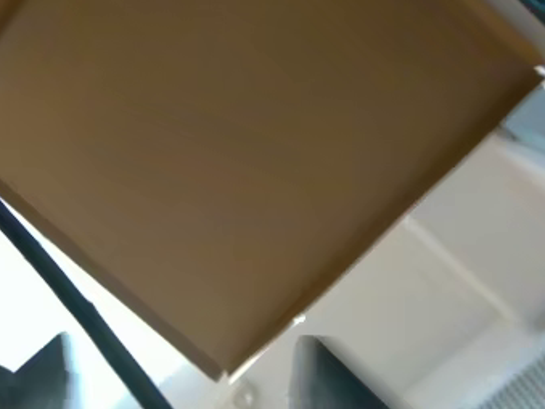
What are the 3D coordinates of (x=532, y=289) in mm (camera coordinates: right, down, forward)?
(1058, 343, 2338)

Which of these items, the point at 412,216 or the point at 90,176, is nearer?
the point at 90,176

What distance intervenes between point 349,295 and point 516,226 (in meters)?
0.794

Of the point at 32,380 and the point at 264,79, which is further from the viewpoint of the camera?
the point at 264,79

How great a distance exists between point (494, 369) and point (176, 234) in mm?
1794

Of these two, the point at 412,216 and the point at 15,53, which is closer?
the point at 15,53

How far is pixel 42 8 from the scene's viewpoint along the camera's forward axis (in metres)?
0.885

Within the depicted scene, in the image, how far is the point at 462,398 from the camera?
2343 millimetres

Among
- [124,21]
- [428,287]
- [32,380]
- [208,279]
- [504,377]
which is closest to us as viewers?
[32,380]

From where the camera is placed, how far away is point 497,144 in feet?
7.040

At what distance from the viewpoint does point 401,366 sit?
274.4 cm

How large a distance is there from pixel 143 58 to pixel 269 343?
1.978 ft

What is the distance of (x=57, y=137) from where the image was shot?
950 mm

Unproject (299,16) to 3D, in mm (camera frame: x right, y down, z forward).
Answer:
(45, -328, 910)

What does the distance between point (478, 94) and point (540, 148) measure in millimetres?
996

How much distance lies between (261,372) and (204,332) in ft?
6.652

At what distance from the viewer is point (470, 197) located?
87.80 inches

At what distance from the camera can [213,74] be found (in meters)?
0.930

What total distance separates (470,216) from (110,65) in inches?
68.89

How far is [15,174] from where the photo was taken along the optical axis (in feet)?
3.164

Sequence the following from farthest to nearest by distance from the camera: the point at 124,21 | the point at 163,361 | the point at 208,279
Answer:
the point at 163,361 > the point at 208,279 > the point at 124,21

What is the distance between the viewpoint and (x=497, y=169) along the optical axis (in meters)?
2.189

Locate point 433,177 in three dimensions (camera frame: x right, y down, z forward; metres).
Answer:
(0.287, -0.050, 1.000)
